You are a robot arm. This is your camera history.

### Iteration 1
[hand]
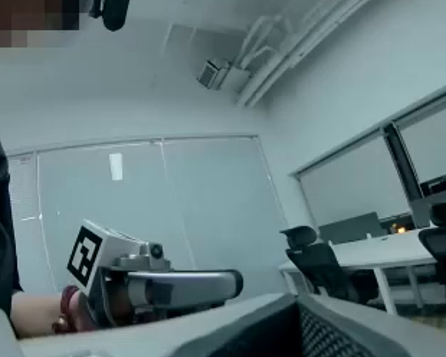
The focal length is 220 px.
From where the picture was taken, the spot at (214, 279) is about 0.17 m away.

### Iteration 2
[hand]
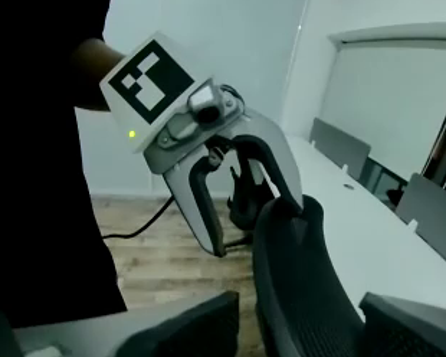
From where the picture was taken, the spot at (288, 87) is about 1.84 m away.
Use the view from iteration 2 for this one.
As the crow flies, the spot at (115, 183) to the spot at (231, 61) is 1.51 m.
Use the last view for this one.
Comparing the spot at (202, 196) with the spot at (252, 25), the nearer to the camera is the spot at (202, 196).
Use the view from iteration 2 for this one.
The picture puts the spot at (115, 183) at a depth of 2.11 m.
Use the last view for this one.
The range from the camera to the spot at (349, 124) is 1.49 m.
